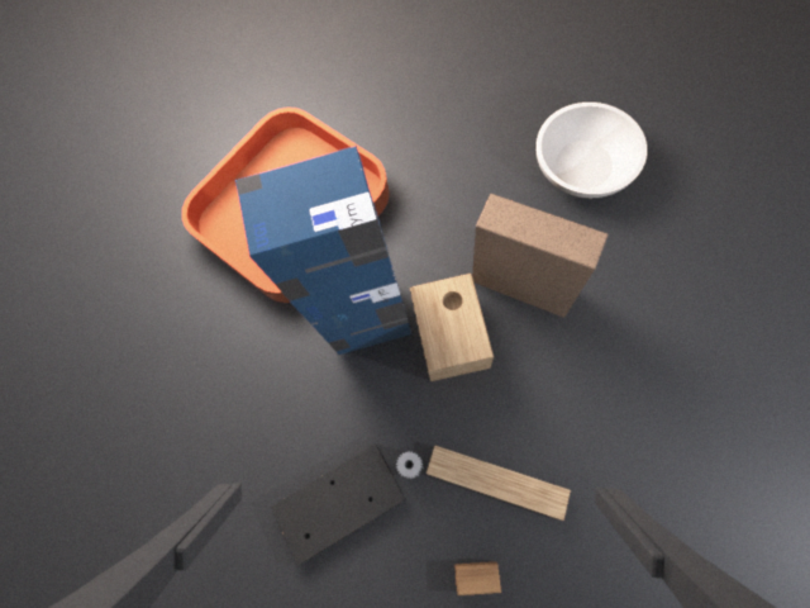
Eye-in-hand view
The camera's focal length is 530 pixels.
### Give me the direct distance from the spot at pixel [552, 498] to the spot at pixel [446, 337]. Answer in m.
0.161

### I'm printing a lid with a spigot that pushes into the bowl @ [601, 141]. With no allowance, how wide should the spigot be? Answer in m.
0.096

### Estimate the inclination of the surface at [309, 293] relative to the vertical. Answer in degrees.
0

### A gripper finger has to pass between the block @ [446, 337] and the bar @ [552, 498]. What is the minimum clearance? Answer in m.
0.059

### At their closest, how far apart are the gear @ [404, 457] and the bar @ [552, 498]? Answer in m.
0.005

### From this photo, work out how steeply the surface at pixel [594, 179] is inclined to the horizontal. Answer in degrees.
1

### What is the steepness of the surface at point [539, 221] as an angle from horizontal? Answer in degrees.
0

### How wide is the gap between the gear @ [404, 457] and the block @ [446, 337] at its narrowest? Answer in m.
0.067

